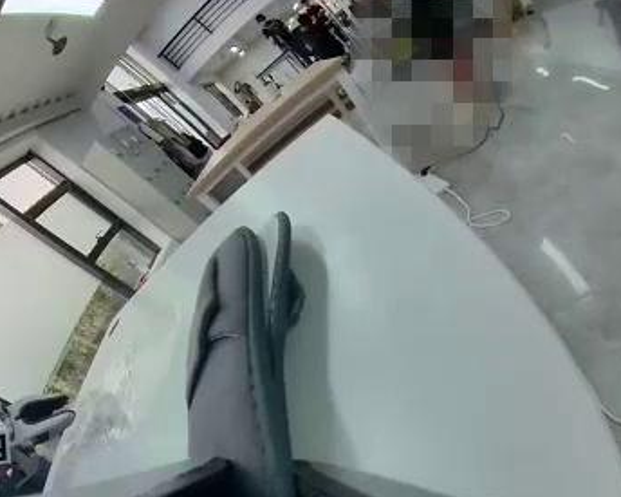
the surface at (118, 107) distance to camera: 389 cm
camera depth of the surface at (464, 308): 13 cm
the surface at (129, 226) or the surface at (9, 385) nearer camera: the surface at (9, 385)
